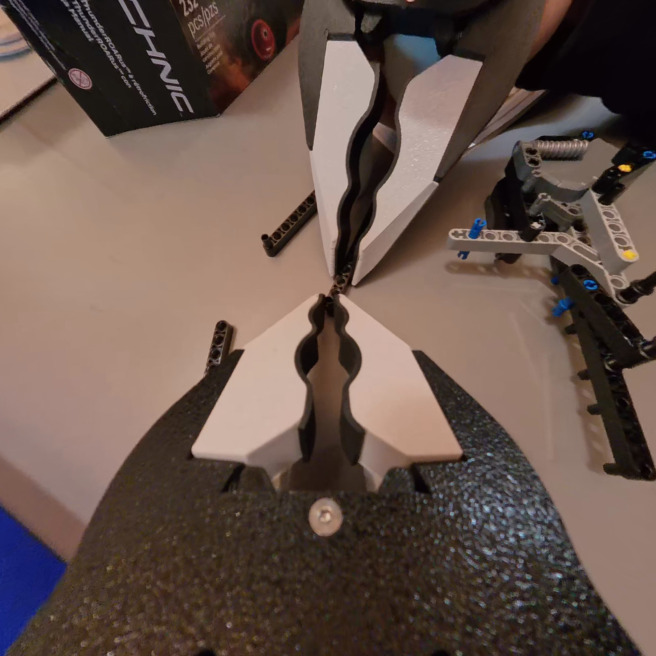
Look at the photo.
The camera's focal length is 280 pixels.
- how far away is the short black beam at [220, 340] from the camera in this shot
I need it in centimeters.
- roughly 15.5 centimeters
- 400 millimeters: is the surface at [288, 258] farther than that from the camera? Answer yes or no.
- no
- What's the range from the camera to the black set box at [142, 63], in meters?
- roughly 0.177 meters
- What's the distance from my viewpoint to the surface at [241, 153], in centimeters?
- roughly 20.1 centimeters
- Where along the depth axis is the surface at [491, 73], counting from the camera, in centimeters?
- roughly 10.2 centimeters
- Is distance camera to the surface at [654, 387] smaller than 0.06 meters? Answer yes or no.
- no
